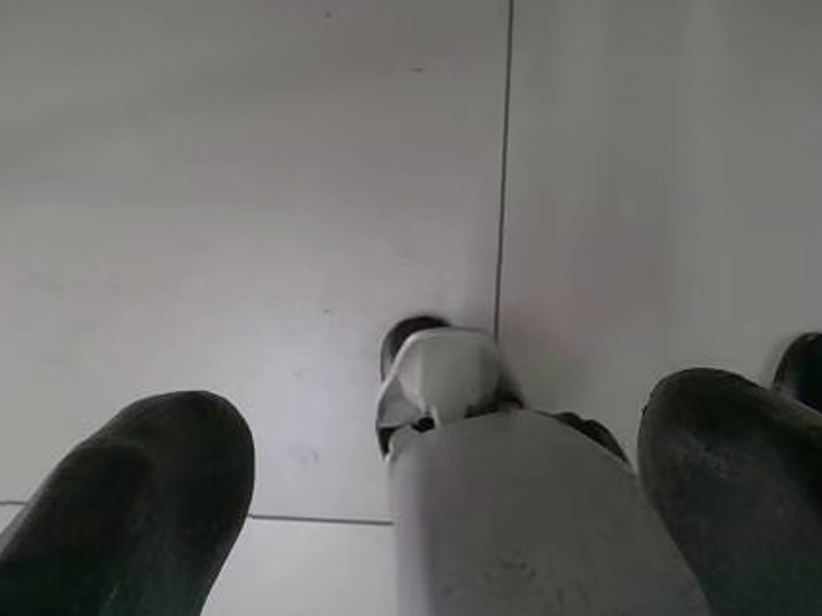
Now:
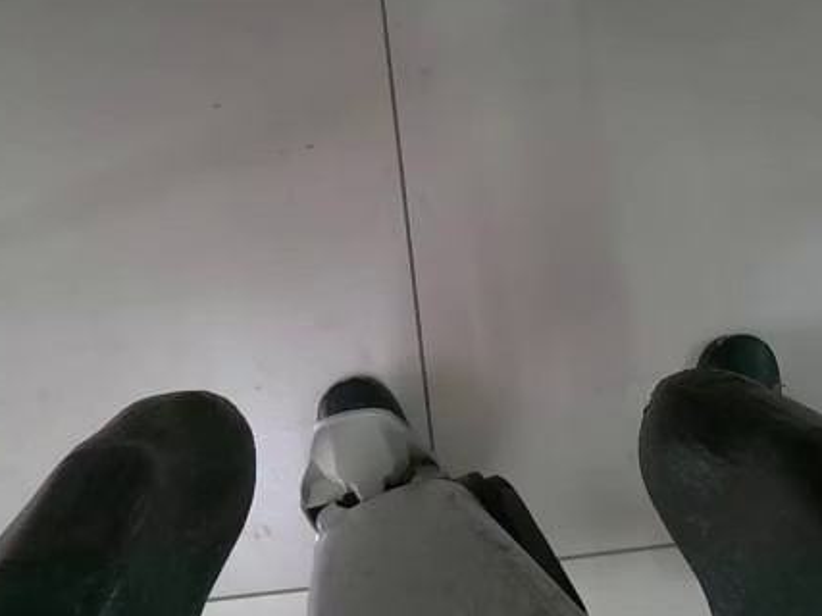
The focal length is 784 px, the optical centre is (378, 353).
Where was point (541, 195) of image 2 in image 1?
[648, 155]
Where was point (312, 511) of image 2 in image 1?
[385, 431]
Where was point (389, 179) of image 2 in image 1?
[492, 117]
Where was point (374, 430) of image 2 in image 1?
[469, 350]
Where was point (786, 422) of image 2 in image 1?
on the gripper
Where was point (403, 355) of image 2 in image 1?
[478, 301]
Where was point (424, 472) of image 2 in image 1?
[507, 407]
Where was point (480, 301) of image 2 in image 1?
[566, 257]
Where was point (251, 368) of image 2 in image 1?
[321, 291]
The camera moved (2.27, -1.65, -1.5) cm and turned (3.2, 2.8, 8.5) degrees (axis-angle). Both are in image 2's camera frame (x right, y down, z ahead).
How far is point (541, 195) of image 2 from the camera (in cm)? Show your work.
In image 1: (648, 155)
Lens distortion: small
Corrected for the turn = (648, 155) rotated by (-3.2, -2.8, -8.5) degrees = (575, 170)
Disparity in x = 575 - 541 = 34 px
Pixels from centre = 575 - 378 = 197 px
Depth = (focal length * move right - pixels from centre * move ahead) / disparity = (784 * 2.27 - 197 * (-1.5)) / 34 = (1779.68 - (-295.5)) / 34 = 2075.18 / 34 = 61.0 cm
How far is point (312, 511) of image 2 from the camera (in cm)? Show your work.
In image 1: (385, 431)
Lens distortion: small
Corrected for the turn = (385, 431) rotated by (-3.2, -2.8, -8.5) degrees = (362, 476)
Disparity in x = 362 - 312 = 50 px
Pixels from centre = 362 - 378 = -16 px
Depth = (focal length * move right - pixels from centre * move ahead) / disparity = (784 * 2.27 - (-16) * (-1.5)) / 50 = (1779.68 - 24) / 50 = 1755.68 / 50 = 35.1 cm
